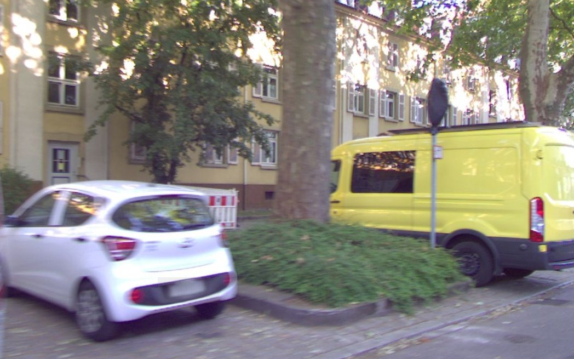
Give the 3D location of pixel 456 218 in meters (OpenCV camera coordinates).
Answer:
(2.72, 0.63, 9.40)

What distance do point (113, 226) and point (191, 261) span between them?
2.84ft

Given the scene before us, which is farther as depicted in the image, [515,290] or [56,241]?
[515,290]

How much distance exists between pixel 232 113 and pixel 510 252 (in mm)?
9610

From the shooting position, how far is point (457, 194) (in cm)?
941

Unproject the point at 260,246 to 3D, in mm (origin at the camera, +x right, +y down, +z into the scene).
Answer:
(-376, 909, 7643)

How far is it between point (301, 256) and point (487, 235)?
141 inches

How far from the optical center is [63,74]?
1974 cm

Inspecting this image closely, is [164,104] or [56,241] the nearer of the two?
[56,241]

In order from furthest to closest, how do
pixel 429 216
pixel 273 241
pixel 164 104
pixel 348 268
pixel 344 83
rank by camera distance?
pixel 344 83 > pixel 164 104 > pixel 429 216 > pixel 273 241 > pixel 348 268

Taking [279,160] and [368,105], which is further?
[368,105]

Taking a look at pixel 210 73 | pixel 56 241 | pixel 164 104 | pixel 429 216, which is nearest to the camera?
pixel 56 241

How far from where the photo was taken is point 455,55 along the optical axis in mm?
25847

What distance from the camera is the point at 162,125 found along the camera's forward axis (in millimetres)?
17219

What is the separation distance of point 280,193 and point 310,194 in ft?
1.68

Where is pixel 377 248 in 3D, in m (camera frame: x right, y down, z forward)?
(1.24, 0.93, 7.98)

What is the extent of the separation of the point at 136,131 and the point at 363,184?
9.08m

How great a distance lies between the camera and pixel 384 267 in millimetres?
7303

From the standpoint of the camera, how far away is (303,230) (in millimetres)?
7915

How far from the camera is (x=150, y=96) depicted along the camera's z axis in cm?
1692

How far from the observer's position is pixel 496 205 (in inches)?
353

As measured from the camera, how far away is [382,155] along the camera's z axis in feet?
34.3

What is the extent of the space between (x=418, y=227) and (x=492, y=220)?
4.17ft
